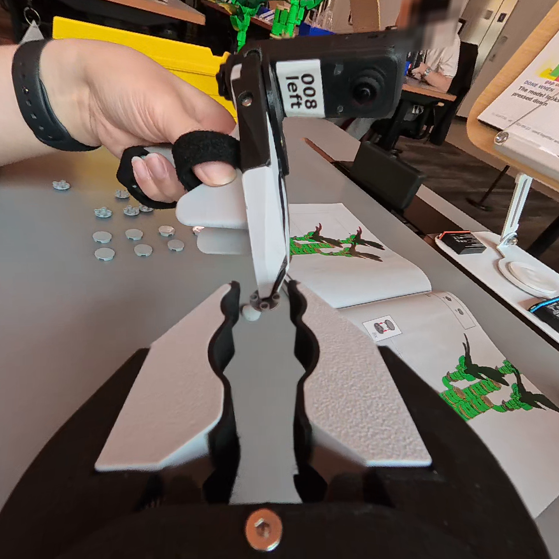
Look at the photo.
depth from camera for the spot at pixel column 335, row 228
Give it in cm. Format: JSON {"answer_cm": 42}
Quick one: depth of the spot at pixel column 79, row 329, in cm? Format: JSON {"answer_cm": 21}
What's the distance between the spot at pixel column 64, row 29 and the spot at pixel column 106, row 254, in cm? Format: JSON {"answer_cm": 46}
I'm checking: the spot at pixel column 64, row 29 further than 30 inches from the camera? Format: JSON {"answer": false}
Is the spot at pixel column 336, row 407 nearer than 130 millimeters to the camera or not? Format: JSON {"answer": true}
